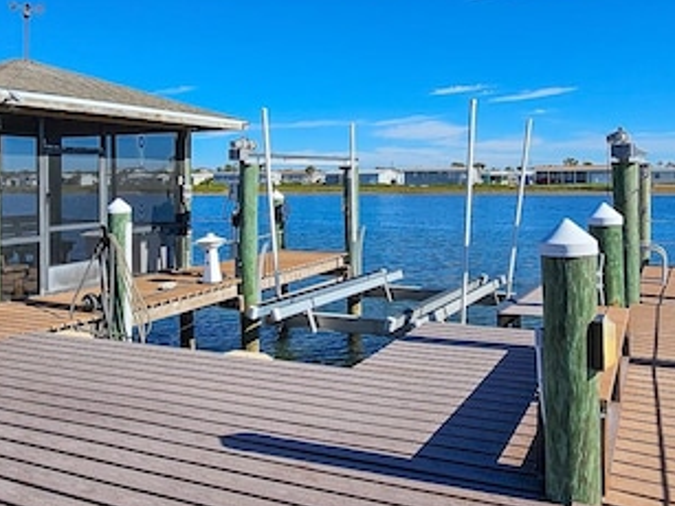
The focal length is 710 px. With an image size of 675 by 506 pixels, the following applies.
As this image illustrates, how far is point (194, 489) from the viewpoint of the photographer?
3.18 meters

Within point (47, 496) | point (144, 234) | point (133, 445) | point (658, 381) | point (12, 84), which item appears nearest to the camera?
point (47, 496)

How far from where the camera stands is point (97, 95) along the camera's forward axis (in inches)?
350

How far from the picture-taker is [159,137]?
1035 centimetres

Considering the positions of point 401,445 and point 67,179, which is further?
point 67,179

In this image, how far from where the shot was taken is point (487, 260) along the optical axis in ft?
84.6

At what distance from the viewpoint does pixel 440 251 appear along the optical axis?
27.8 metres

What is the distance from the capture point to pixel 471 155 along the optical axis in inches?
349

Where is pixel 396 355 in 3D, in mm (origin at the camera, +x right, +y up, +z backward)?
(434, -784, -5806)

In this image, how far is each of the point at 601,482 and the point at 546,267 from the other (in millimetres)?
901

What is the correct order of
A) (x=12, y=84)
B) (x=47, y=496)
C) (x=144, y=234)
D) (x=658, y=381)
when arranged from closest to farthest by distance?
(x=47, y=496), (x=658, y=381), (x=12, y=84), (x=144, y=234)

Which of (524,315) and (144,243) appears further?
(144,243)

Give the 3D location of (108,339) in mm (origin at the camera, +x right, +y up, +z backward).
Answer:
(-2074, -783, -6297)

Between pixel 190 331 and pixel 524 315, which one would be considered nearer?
pixel 524 315

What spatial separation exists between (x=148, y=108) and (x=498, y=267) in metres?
16.6

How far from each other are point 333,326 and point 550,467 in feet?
21.2

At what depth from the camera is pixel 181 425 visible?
13.2 feet

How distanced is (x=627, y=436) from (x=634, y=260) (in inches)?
189

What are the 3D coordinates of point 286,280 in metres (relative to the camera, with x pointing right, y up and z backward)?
(-0.81, -0.41, -11.04)

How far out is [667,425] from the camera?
4.64 metres

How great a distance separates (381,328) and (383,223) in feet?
121

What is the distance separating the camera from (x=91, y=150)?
926 centimetres

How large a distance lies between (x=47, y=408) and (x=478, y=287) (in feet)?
27.8
